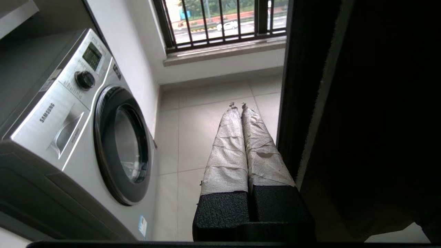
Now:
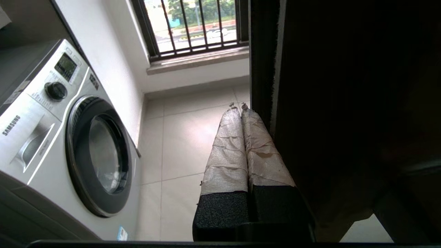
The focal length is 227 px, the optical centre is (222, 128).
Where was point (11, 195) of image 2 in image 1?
[47, 180]
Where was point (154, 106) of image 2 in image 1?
[169, 98]
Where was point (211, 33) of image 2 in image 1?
[228, 24]
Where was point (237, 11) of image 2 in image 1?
[256, 3]
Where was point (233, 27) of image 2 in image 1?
[250, 19]
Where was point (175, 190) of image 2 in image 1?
[191, 181]
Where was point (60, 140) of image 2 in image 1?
[89, 128]
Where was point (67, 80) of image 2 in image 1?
[94, 69]
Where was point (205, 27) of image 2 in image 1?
[223, 19]
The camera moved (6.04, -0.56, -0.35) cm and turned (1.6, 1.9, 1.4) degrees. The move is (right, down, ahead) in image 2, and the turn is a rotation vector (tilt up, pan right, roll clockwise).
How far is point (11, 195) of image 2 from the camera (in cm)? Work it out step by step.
Same point in image 1: (47, 180)
Lens distortion: small
Without the rotation = (47, 180) rotated by (-1.6, -1.9, -1.4) degrees = (35, 193)
Shift in x = 35 - 11 = 24 px
Pixels from centre = 35 - 222 = -187 px
Depth = (focal length * move right - pixels from centre * move ahead) / shift = (227 * 6.04 - (-187) * (-0.35)) / 24 = (1371.08 - 65.45) / 24 = 1305.63 / 24 = 54.4 cm
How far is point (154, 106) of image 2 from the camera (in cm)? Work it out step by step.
Same point in image 1: (169, 98)
Lens distortion: small
Without the rotation = (169, 98) rotated by (-1.6, -1.9, -1.4) degrees = (161, 106)
Shift in x = 161 - 154 = 7 px, too small to triangulate
Depth ~ 185.7 cm
